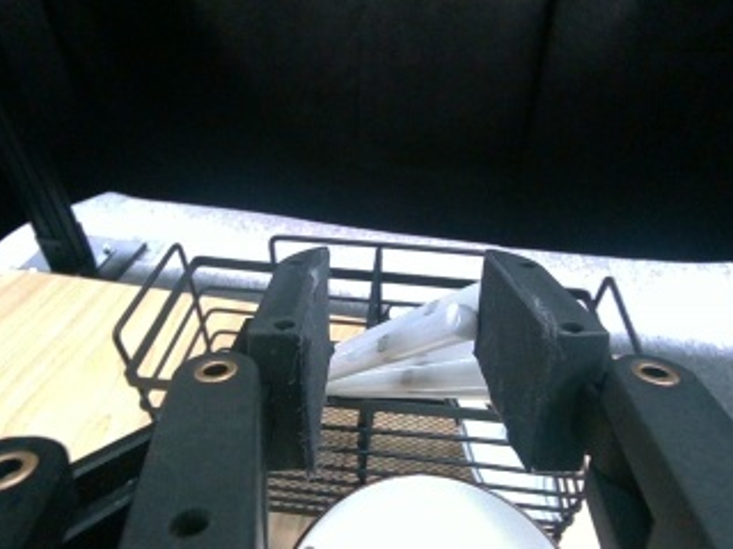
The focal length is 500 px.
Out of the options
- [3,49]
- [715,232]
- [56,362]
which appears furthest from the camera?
[715,232]

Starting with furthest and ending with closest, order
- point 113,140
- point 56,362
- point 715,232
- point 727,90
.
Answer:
point 113,140 > point 715,232 > point 727,90 > point 56,362

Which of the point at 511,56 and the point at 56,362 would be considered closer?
the point at 56,362

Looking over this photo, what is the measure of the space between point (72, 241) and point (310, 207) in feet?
2.171

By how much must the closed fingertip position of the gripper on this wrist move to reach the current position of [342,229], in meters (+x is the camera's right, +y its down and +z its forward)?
(-0.075, -0.130, 1.257)

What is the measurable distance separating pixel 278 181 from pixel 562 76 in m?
0.708

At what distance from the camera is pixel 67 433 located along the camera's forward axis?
324mm

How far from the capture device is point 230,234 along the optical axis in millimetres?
1540

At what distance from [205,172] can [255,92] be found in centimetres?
28.7

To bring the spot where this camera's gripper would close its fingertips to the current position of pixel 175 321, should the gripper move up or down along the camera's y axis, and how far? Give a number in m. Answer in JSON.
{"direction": "down", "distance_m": 0.031}

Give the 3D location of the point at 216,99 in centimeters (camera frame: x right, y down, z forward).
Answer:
(-36.1, -42.1, 118.7)

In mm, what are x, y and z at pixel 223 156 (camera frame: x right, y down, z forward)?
(-372, -306, 1284)

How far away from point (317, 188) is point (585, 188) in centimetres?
64.5

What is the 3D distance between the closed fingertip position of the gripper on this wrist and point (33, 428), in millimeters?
328

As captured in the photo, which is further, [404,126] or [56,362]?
[404,126]

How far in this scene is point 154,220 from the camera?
62.92 inches

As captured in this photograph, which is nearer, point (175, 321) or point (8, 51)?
point (175, 321)

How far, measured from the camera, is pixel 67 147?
1269 millimetres

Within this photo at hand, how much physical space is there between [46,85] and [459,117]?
0.976 metres

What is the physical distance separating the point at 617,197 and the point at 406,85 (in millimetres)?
552

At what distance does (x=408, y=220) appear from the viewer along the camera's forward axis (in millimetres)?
1284

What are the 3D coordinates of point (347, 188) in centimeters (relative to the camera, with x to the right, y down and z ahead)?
(-5.0, -21.8, 126.5)

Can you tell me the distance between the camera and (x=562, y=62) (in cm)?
99.1

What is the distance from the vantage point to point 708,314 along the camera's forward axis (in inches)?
53.40

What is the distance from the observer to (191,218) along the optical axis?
1.606 metres

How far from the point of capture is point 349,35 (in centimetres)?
103.9

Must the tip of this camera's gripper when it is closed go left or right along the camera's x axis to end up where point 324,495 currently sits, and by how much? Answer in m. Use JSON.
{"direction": "left", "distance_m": 0.032}
